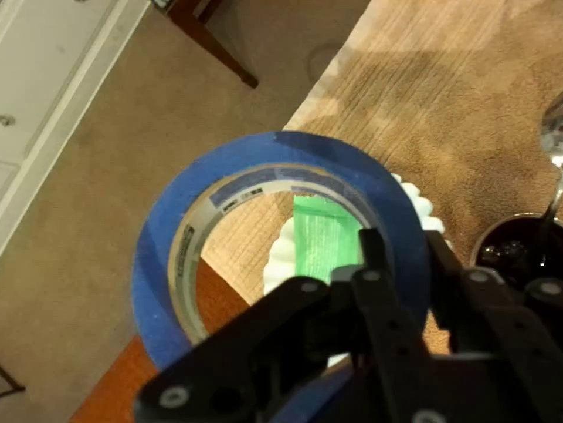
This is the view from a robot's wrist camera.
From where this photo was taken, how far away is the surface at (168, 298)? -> 16.1 centimeters
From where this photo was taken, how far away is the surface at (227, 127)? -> 134.9 centimeters
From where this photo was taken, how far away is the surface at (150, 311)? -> 16.1 centimeters
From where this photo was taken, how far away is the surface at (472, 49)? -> 37.3 centimeters
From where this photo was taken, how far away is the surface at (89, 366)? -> 140.9 centimeters
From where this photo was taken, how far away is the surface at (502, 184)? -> 35.0 centimeters
